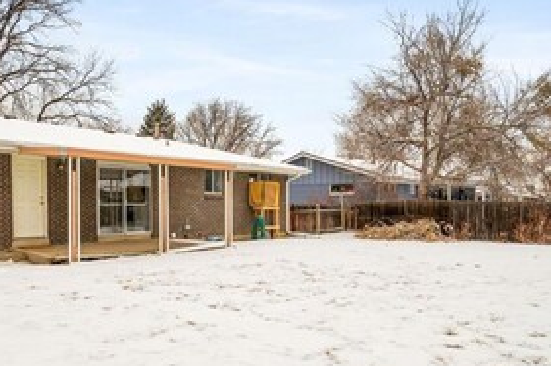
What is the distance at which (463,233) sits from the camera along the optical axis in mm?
16973

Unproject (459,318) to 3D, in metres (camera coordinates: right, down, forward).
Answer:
(1.99, 1.50, 5.38)

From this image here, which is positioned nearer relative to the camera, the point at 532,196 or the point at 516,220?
the point at 516,220

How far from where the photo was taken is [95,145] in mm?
11487

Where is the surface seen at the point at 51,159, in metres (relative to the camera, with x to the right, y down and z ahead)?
(-5.55, -0.55, 11.60)

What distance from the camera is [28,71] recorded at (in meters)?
21.5

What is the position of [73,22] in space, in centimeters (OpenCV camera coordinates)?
(-919, -718, 2164)

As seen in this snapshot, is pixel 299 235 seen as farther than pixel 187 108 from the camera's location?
No

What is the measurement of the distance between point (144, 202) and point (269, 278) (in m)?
6.83

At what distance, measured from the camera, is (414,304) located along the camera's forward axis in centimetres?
605

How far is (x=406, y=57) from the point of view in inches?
777

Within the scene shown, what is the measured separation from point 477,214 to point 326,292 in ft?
39.0

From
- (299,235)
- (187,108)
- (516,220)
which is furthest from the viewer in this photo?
(187,108)

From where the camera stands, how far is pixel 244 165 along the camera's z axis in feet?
50.8

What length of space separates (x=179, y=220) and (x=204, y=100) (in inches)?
1088

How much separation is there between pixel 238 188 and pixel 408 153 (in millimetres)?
7690

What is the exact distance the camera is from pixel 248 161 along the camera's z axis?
16039 millimetres

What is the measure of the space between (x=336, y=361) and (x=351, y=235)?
51.6 ft

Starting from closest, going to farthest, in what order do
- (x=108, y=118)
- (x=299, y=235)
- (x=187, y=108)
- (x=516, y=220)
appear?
(x=516, y=220) < (x=299, y=235) < (x=108, y=118) < (x=187, y=108)

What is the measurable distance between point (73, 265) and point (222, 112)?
31.6m

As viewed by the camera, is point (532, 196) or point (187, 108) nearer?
point (532, 196)

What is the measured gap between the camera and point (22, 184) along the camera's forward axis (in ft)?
36.0

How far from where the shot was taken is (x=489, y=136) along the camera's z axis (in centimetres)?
1945
